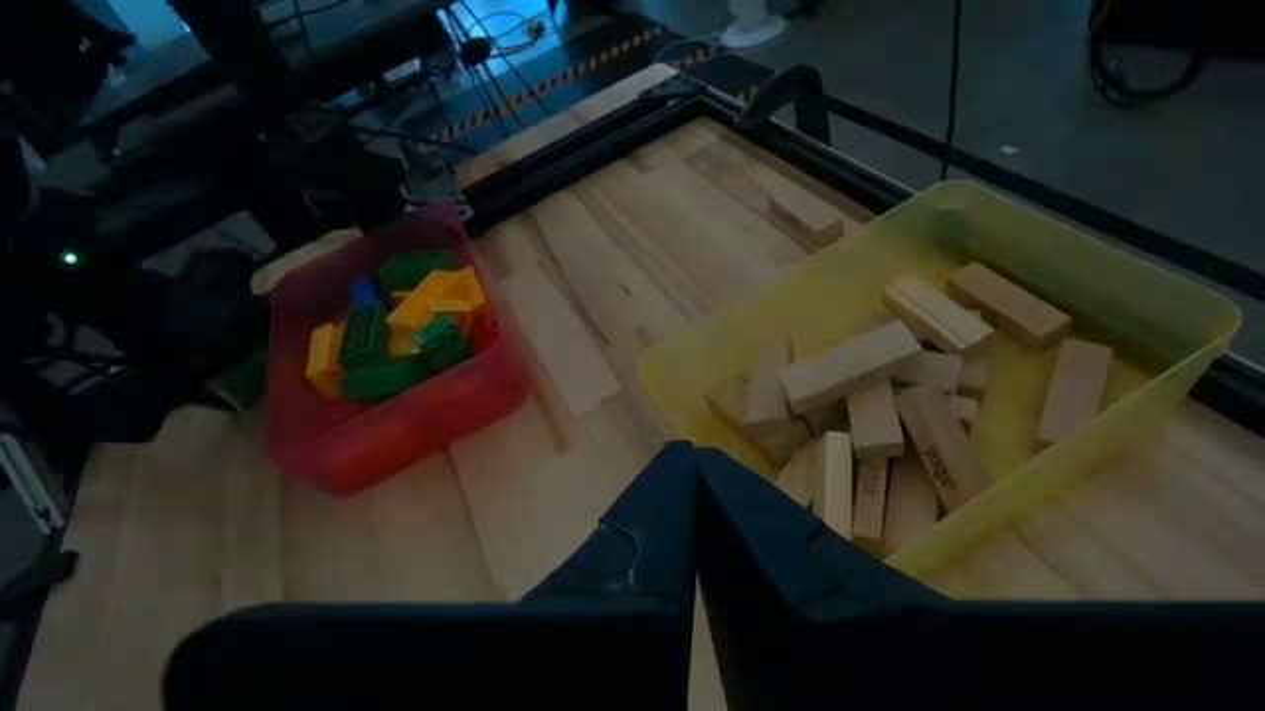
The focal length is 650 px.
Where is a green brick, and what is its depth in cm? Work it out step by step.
Position in the image: (402, 273)
Edge pixels: (379, 281), (451, 252)
Apparent span = sqrt((451 - 379)^2 + (281 - 252)^2) = 78 px
Actual span: about 6.8 cm
Depth = focal length * actual span / apparent span = 650 * 6.8 / 78 = 56.7 cm
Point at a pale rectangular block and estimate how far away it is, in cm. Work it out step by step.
Position in the image: (1024, 316)
Edge pixels: (953, 275), (1060, 338)
Apparent span = sqrt((1060 - 953)^2 + (338 - 275)^2) = 124 px
Actual span: about 7.5 cm
Depth = focal length * actual span / apparent span = 650 * 7.5 / 124 = 39.3 cm
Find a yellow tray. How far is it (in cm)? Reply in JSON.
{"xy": [1139, 309], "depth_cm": 34.3}
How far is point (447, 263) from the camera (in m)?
0.57
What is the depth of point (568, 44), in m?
3.54
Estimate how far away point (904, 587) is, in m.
0.06
